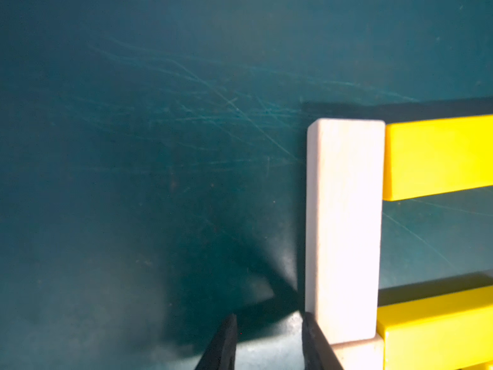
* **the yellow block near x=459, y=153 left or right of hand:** right
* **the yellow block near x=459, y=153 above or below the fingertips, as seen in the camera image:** above
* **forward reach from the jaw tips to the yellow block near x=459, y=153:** 0.02 m
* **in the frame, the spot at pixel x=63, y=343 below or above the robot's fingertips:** below
